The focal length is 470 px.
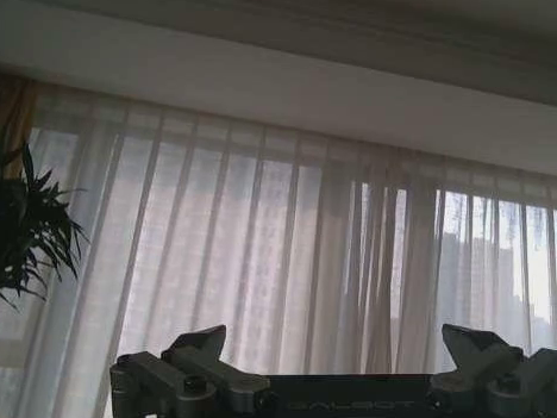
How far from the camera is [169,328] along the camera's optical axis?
235.8 cm

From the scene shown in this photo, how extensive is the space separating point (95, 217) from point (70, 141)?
1.480ft

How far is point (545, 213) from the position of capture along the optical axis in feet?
9.134

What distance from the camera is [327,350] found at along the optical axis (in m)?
2.407

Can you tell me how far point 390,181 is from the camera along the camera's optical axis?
2.731 metres

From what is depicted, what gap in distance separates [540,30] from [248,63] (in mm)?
1197

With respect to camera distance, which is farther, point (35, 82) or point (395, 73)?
point (35, 82)

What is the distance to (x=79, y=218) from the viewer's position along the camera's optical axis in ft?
8.114

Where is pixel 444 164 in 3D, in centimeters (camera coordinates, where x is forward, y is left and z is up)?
(281.5, -101.7, 26.9)

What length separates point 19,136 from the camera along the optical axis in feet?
7.936

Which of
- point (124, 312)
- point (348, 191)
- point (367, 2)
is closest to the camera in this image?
point (367, 2)

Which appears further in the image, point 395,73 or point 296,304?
point 296,304

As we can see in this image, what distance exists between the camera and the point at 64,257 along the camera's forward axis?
1948 mm

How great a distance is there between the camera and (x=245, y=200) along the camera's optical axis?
2594mm

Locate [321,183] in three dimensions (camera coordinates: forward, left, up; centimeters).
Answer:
(266.9, -25.1, 14.1)

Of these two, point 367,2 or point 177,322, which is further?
point 177,322

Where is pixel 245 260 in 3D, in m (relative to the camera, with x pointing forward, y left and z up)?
(2.501, 0.169, -0.273)

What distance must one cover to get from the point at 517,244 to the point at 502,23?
4.612 ft

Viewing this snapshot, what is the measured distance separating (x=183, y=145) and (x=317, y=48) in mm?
1065

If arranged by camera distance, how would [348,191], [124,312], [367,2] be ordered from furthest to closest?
1. [348,191]
2. [124,312]
3. [367,2]

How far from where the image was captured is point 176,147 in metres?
2.638

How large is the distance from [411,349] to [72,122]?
7.254 feet

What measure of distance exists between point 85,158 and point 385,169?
5.456 ft
